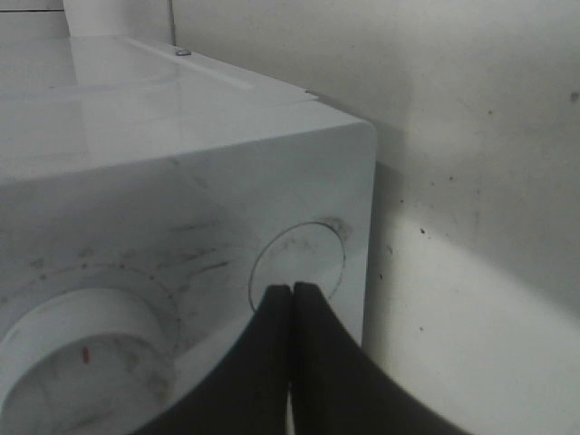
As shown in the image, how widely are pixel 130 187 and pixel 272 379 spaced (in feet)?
0.181

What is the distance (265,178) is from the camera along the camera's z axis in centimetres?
12.3

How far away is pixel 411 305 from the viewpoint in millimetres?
171

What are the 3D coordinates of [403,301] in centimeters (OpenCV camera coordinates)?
(4.4, 3.9, 17.4)

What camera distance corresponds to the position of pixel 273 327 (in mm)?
92

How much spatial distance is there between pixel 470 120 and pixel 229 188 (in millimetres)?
73

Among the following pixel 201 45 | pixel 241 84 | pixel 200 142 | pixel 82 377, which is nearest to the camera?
pixel 82 377

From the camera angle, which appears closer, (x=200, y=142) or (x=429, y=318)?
(x=200, y=142)

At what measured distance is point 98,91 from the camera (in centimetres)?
16.6

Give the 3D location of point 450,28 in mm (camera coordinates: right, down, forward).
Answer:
(47, -50, 132)

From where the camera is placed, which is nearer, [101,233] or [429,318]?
[101,233]

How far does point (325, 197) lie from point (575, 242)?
6.5 centimetres

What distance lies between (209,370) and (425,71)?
113mm

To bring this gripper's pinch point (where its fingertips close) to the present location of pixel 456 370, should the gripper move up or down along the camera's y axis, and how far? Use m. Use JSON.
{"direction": "down", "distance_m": 0.028}

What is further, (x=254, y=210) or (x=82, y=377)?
(x=254, y=210)

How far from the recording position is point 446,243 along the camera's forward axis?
150 millimetres

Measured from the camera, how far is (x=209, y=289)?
125 mm

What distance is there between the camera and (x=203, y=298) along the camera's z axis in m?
0.125

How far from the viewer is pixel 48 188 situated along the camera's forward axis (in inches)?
3.75

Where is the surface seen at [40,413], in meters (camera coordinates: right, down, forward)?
(-0.051, 0.044, 0.094)

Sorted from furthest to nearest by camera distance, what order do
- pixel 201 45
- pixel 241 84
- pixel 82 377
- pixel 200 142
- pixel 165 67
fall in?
1. pixel 201 45
2. pixel 165 67
3. pixel 241 84
4. pixel 200 142
5. pixel 82 377

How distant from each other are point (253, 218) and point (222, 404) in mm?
63

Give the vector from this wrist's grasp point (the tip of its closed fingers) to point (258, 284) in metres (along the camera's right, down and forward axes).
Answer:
(-0.009, -0.006, 0.014)

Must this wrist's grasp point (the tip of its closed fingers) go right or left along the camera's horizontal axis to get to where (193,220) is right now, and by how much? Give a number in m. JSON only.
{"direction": "left", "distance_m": 0.025}

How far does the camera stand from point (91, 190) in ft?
0.328

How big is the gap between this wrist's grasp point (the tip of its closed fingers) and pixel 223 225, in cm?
3.0

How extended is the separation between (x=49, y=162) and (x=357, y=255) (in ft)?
0.315
